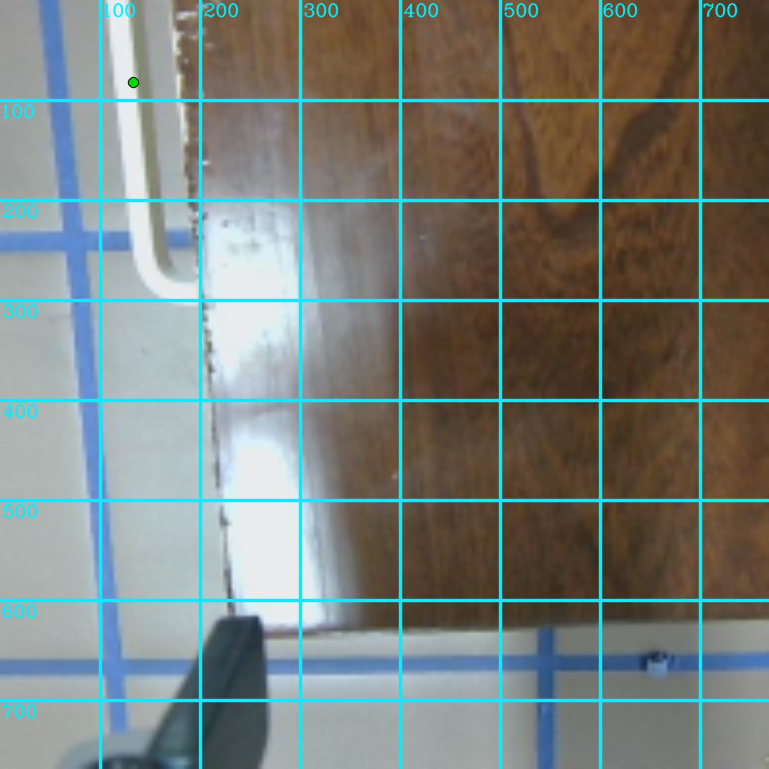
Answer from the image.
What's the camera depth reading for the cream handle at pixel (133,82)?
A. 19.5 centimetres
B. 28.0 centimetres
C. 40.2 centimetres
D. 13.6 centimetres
B
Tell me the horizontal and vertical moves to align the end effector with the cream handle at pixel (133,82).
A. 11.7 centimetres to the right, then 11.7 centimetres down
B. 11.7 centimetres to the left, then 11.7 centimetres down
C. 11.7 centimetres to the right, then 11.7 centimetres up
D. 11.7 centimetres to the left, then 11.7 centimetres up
D
